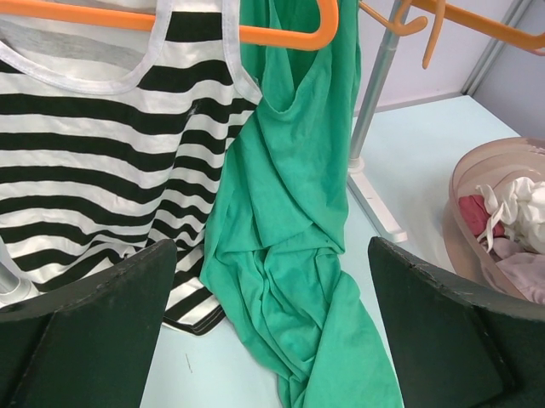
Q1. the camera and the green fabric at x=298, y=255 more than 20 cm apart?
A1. yes

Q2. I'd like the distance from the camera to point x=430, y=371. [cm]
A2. 9.2

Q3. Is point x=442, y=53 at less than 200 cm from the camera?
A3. yes

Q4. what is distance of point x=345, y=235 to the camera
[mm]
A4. 561

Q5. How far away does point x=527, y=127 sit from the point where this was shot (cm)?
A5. 81.5

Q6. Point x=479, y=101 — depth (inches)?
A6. 35.8

